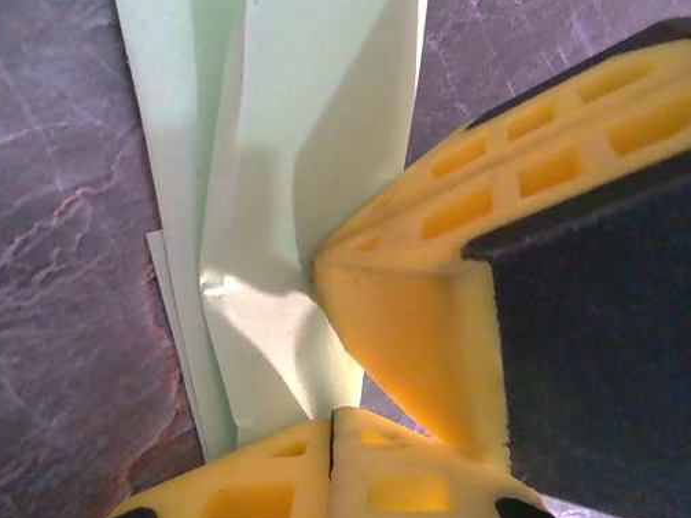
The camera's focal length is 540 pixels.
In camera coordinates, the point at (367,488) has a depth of 69 mm.
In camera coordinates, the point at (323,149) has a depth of 94 mm.
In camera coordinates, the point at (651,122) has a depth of 64 mm.
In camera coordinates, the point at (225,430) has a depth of 85 mm.
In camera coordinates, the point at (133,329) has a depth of 77 mm.
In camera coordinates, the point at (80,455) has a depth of 72 mm.
